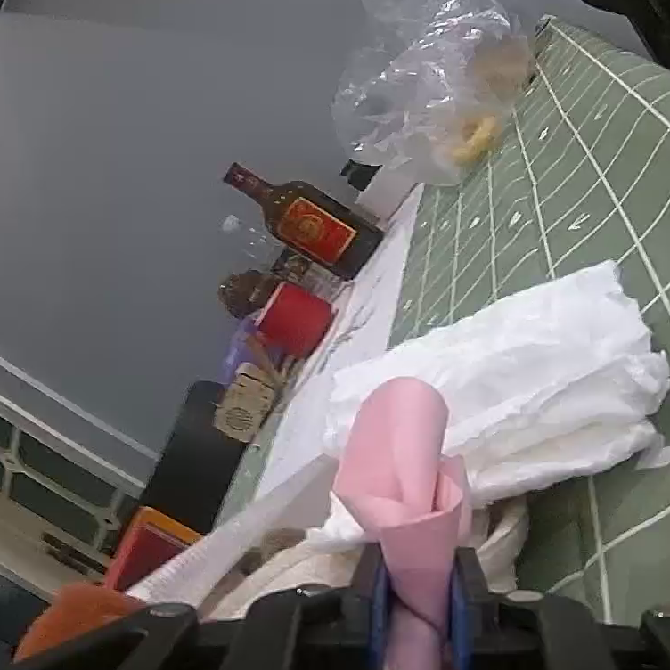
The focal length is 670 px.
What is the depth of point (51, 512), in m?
1.81
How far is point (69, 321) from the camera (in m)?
1.26
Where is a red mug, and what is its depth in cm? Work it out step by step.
Pixel: (295, 317)
Endpoints: (280, 347), (310, 292)
Size in pixels = √((310 − 280)² + (347 − 292)²) = 63 px
True size ≈ 8.8 cm
Depth = focal length × true size ÷ size in pixels = 670 × 8.8 ÷ 63 = 93.6 cm
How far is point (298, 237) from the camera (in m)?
0.95
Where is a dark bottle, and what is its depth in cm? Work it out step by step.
Pixel: (305, 216)
Endpoints: (282, 240), (315, 188)
Size in pixels = √((315 − 282)² + (240 − 188)²) = 62 px
True size ≈ 9.1 cm
Depth = focal length × true size ÷ size in pixels = 670 × 9.1 ÷ 62 = 98.3 cm
